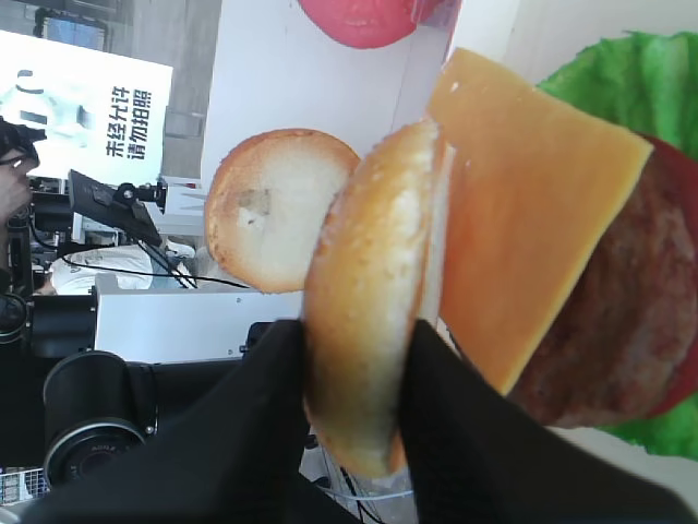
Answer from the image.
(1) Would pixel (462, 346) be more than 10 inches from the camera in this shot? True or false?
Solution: False
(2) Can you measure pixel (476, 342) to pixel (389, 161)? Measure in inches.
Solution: 3.4
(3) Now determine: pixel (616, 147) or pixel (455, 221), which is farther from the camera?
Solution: pixel (455, 221)
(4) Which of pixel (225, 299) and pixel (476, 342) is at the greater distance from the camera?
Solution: pixel (225, 299)
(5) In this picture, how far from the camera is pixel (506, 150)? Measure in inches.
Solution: 6.5
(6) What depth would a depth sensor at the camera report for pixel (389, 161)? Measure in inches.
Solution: 4.4
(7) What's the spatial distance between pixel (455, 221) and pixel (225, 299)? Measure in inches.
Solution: 29.0
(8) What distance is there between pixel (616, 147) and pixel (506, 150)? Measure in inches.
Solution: 1.4
